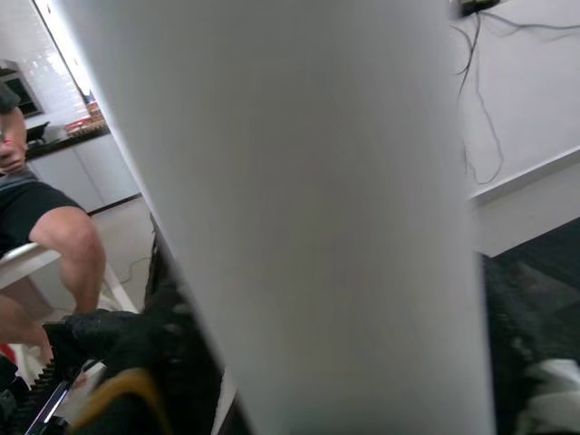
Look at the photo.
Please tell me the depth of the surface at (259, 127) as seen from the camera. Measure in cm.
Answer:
About 4.7 cm.
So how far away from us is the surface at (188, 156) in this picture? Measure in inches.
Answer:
Depth: 2.0 in.
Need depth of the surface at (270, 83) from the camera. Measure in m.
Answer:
0.045 m from the camera.
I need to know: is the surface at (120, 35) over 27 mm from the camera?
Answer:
Yes.
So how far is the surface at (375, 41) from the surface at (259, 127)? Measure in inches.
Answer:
It comes to 0.7 in.
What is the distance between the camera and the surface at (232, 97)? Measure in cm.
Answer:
Close to 4.6 cm.
